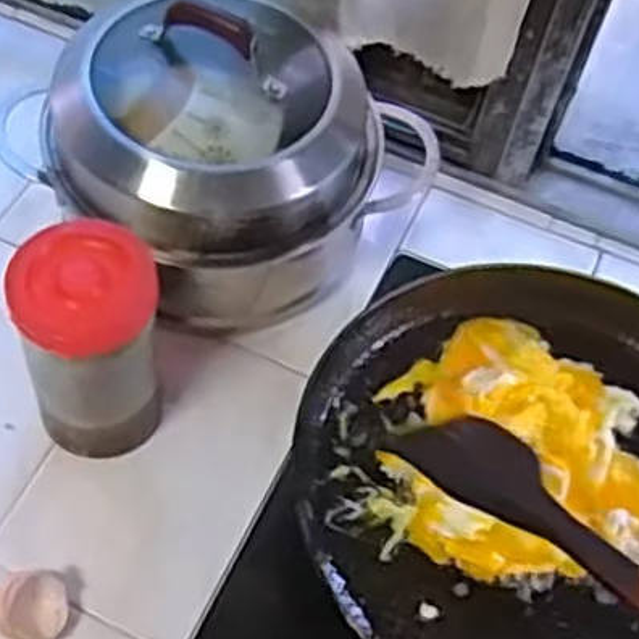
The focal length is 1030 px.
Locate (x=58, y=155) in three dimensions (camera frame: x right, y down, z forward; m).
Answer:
(-0.181, -0.114, 0.699)

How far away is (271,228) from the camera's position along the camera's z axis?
69.0cm

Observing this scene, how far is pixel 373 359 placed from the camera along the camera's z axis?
0.642 m

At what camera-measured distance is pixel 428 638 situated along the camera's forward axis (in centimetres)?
56.0

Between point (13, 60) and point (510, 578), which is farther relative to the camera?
point (13, 60)

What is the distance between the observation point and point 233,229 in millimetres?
674

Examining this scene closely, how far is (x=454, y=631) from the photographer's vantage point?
564 millimetres

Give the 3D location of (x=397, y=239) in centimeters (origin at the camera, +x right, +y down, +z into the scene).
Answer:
(6.3, -6.5, 83.4)

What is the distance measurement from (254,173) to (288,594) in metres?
0.276

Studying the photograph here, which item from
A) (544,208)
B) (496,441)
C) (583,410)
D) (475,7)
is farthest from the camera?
(544,208)

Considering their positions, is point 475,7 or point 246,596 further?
point 475,7

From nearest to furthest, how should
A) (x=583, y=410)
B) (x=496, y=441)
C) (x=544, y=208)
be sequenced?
1. (x=496, y=441)
2. (x=583, y=410)
3. (x=544, y=208)

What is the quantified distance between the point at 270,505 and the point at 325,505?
1.61 inches

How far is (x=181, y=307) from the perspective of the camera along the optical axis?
2.474ft

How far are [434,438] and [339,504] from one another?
67 mm

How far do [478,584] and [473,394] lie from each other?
0.112 metres

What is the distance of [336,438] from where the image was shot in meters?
0.614

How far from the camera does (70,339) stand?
0.593 m

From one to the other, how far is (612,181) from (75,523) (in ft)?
1.639

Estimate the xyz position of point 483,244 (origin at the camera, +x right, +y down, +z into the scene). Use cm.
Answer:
(13.2, -6.1, 84.1)

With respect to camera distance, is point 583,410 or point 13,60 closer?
point 583,410

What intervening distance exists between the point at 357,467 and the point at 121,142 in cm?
27.4

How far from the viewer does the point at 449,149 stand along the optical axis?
0.831 metres
